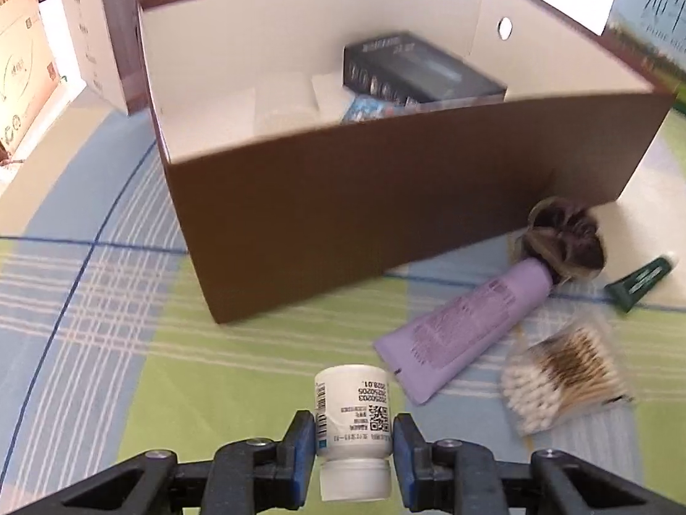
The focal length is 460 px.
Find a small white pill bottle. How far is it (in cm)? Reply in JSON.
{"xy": [353, 412], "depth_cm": 14.6}
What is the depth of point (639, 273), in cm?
28.9
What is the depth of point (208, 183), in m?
0.17
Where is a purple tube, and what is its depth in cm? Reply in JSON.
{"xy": [463, 325], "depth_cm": 25.2}
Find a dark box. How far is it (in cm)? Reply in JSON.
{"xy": [419, 72], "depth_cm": 34.2}
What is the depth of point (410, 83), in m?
0.33
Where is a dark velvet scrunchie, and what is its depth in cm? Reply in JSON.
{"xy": [565, 235], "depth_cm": 26.4}
